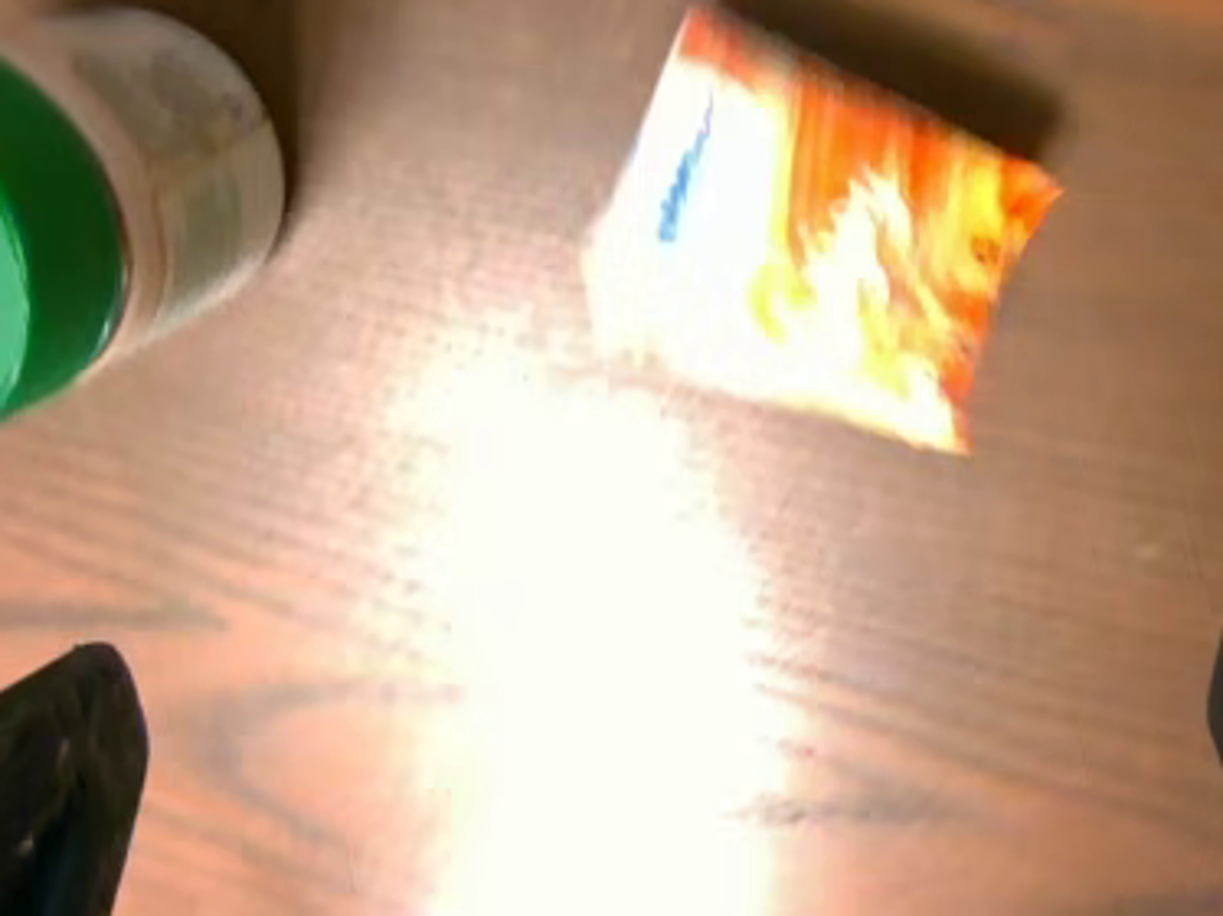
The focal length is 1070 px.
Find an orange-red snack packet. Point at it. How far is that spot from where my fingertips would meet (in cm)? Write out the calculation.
Where the fingertips would meet: at (648, 716), depth ~ 9.5 cm
Orange-red snack packet: at (815, 227), depth ~ 19.1 cm
Ahead = object depth - fingertip depth = 19.1 - 9.5 = 9.6 cm
Right of the fingertips ~ 3.0 cm
Down from the fingertips ~ -5.3 cm
Distance = sqrt(ahead**2 + right**2 + down**2) = sqrt(9.6**2 + 3.0**2 + (-5.3)**2) = 11.4 cm
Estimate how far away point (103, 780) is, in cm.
9.0
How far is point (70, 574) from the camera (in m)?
0.280
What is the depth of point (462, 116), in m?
0.224
